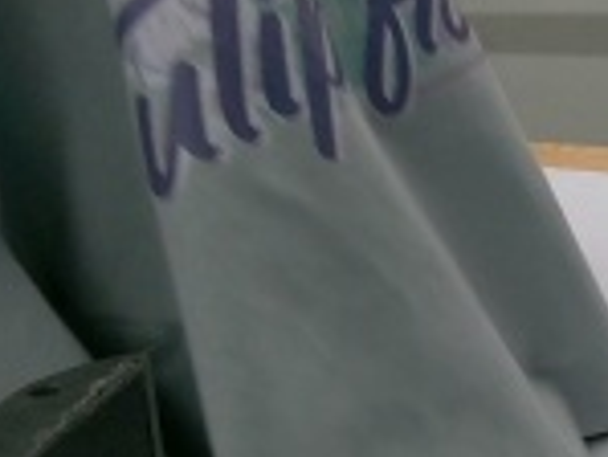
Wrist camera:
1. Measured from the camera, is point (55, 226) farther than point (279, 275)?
Yes.
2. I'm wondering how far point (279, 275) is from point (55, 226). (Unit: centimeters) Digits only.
6.1
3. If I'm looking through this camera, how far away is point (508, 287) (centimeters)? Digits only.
26.1
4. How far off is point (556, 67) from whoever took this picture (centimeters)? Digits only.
169.9
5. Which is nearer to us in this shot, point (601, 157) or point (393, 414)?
point (393, 414)
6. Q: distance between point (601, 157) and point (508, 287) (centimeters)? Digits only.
36.1
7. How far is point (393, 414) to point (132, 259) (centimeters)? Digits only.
7.1
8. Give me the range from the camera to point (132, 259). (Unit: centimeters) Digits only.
22.2
